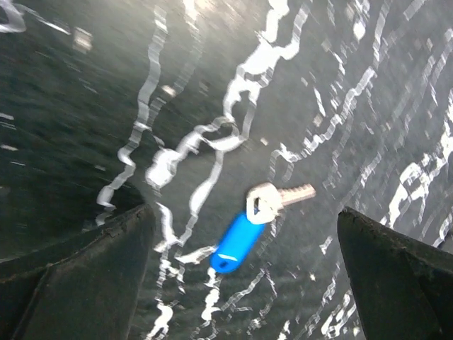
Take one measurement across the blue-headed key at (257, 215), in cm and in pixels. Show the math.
Actual size ≈ 6.6 cm
Edge pixels: (210, 260), (285, 189)
Size in pixels = √((285 - 210)² + (260 - 189)²) = 103 px
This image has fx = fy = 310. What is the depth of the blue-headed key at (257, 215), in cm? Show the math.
Distance = focal length × actual size / size in pixels = 310 × 6.6 / 103 = 19.9 cm
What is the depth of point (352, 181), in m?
0.230
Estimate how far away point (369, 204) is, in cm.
25.8
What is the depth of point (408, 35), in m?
0.189
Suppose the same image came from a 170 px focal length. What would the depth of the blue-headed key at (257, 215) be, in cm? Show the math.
Distance = focal length × actual size / size in pixels = 170 × 6.6 / 103 = 10.9 cm
